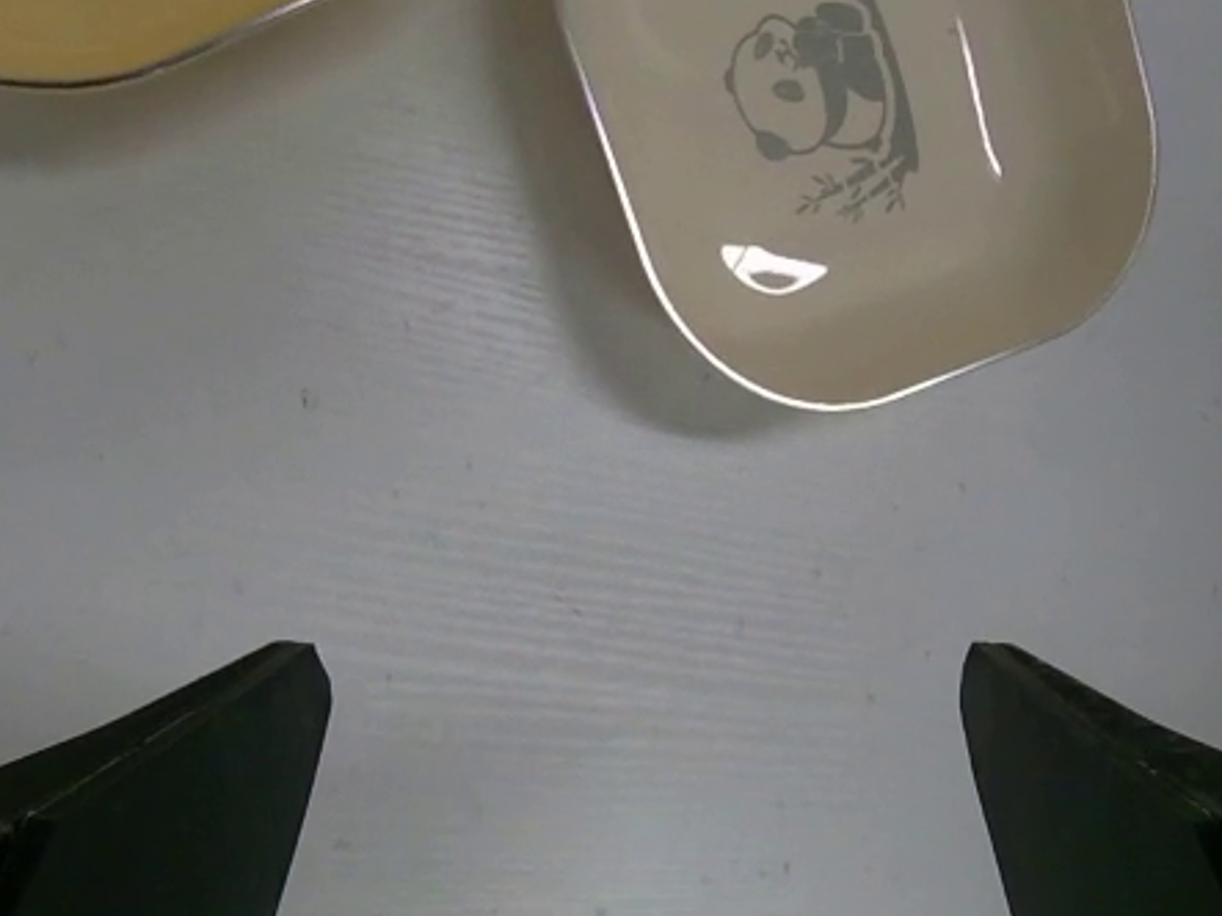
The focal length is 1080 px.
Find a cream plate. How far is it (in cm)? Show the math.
Position in the image: (867, 78)
Endpoints: (602, 139), (1151, 139)
Apparent size = 1151 - 602 = 549 px
Actual size ≈ 14.2 cm
Depth = focal length * actual size / apparent size = 1080 * 14.2 / 549 = 27.9 cm
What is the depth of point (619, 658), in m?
0.27
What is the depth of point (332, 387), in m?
0.24
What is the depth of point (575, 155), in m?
0.26
